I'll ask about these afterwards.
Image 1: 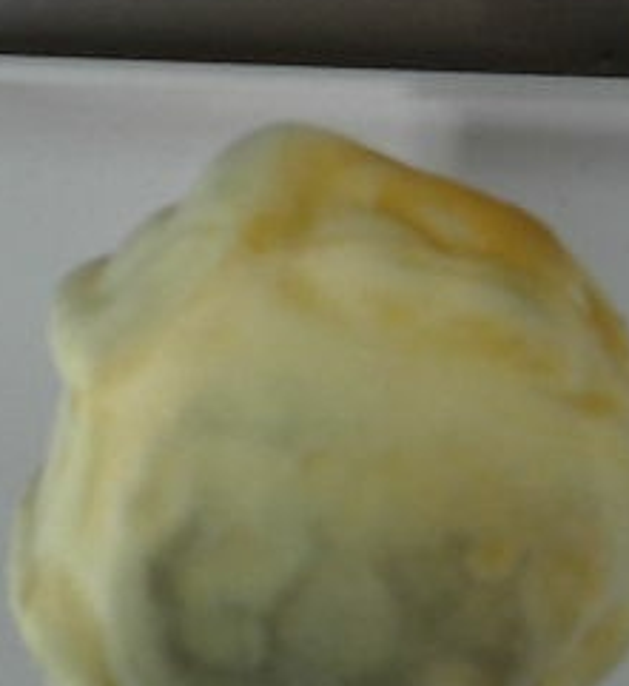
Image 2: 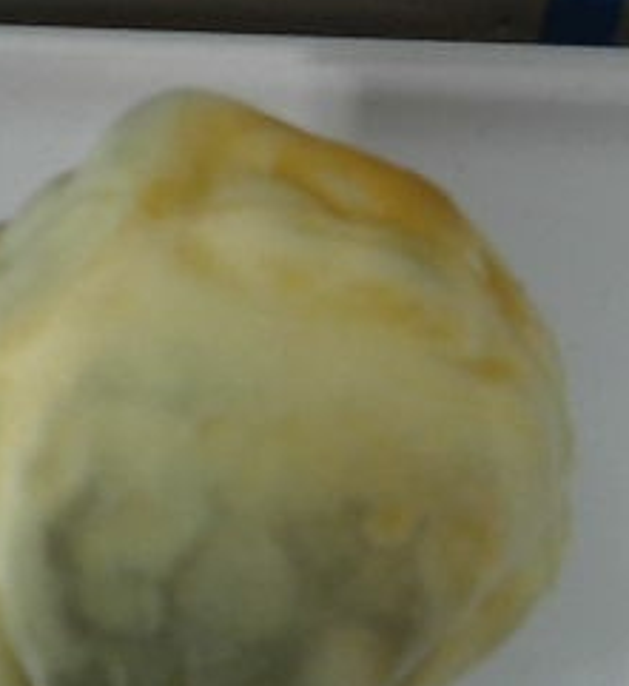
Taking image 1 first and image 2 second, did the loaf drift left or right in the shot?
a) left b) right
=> a
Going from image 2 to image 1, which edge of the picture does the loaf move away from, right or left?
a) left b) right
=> a
